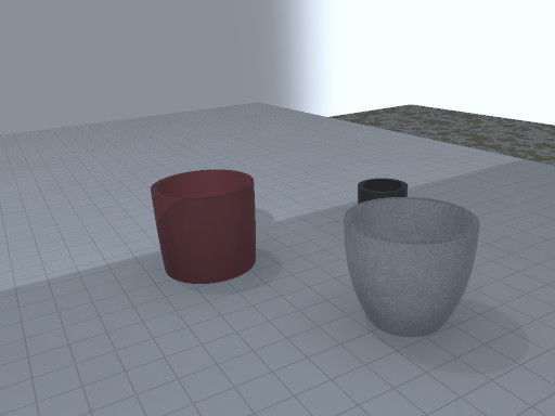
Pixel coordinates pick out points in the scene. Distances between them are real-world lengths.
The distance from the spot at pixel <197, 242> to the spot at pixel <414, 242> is 4.7 inches.
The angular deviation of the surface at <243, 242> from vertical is 3 degrees.
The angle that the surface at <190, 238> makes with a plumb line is 2 degrees.
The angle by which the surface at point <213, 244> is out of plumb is 2 degrees.
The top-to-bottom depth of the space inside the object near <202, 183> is 1.9 inches.
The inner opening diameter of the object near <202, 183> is 2.0 inches.
